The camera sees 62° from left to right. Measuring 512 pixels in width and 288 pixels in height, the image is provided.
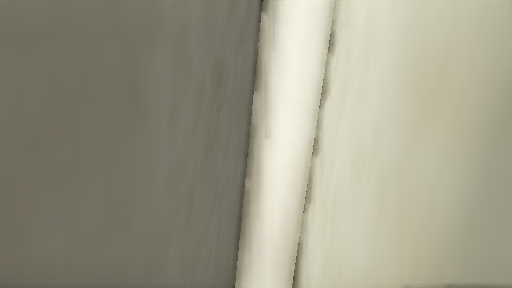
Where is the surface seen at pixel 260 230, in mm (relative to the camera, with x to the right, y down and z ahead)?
(8, 146, 714)

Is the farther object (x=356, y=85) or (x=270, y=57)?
(x=270, y=57)

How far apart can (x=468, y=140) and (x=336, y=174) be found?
226 millimetres

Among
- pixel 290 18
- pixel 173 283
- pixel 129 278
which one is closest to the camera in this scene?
pixel 129 278

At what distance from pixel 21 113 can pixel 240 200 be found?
0.561m

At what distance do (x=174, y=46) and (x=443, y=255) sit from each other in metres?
0.156

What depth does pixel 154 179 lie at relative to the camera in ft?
0.668

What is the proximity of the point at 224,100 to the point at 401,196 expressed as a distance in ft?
0.847

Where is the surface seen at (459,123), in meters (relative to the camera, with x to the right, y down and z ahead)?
(0.047, -0.005, 0.098)

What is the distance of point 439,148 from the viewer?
4.28 inches

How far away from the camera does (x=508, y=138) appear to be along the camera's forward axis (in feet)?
0.247

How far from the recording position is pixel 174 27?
0.668ft

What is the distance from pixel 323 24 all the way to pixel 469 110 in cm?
52.6

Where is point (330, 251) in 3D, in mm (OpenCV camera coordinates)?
(52, 75, 294)

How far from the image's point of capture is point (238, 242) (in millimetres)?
711

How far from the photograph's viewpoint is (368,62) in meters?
0.238

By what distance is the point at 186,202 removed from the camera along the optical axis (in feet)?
0.916

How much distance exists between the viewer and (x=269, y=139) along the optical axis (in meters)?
0.658

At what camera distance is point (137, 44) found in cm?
16.0

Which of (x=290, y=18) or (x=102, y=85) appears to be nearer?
(x=102, y=85)

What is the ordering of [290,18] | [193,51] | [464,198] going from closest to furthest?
1. [464,198]
2. [193,51]
3. [290,18]

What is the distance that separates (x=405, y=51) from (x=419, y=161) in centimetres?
5.2

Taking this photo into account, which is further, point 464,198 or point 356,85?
point 356,85
